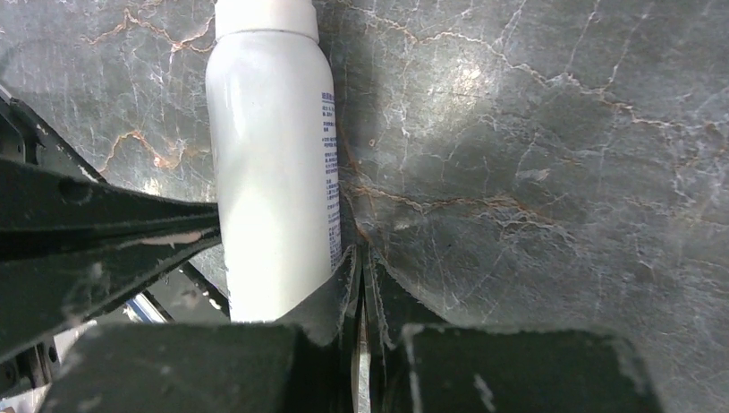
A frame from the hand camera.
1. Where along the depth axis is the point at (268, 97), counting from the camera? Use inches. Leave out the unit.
4.7
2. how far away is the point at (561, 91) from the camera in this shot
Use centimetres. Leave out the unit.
10.9
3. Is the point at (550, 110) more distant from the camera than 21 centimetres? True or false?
false
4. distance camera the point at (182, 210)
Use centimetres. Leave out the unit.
14.2
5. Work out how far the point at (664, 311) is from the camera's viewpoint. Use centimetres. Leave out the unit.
10.4
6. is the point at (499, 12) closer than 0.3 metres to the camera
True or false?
true
